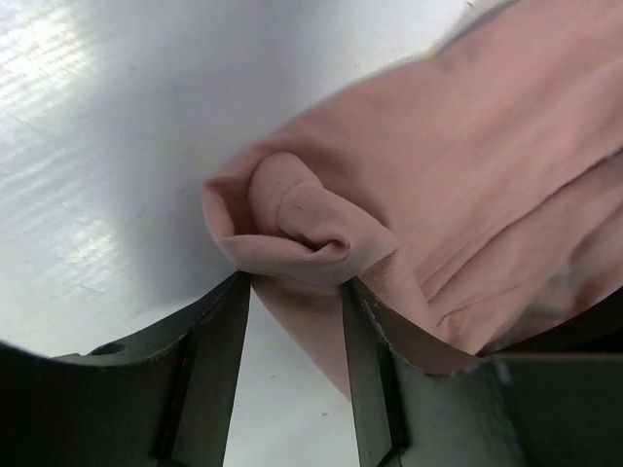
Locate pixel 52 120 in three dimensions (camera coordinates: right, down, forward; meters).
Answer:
(-0.072, -0.032, 0.105)

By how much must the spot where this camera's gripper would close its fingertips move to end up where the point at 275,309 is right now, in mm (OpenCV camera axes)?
(-8, 12, 4)

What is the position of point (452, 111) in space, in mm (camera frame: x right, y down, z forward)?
(55, -48, 147)

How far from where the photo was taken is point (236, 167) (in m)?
0.131

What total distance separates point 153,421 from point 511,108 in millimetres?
166

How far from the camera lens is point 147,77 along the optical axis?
109 millimetres

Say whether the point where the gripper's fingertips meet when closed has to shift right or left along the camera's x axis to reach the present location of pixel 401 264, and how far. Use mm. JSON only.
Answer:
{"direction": "right", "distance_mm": 43}

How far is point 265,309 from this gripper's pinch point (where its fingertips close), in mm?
25

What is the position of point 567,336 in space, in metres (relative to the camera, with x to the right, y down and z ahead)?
(0.131, 0.051, 0.192)

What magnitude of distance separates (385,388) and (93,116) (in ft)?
0.347

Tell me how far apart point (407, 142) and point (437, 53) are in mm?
33

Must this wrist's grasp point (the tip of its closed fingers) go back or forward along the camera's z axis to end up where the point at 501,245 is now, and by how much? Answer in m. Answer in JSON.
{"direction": "forward", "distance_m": 0.039}

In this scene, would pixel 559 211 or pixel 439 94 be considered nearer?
pixel 439 94

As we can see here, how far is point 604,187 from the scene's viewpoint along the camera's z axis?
0.192 m

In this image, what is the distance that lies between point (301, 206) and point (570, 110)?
0.131m

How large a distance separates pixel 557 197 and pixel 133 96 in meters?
0.194

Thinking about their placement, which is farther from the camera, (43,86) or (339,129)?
(339,129)

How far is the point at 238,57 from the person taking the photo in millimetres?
115

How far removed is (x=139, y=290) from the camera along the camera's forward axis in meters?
0.139

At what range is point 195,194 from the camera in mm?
130

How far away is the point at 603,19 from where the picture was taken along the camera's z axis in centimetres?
15.1

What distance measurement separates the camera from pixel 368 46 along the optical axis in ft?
0.421

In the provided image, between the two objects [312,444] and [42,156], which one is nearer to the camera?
[42,156]

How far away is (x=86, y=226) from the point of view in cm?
12.1

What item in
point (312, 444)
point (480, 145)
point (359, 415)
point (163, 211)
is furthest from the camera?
point (312, 444)

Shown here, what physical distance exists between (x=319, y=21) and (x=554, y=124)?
116mm

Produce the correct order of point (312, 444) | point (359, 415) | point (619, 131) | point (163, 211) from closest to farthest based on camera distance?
point (359, 415) → point (163, 211) → point (619, 131) → point (312, 444)
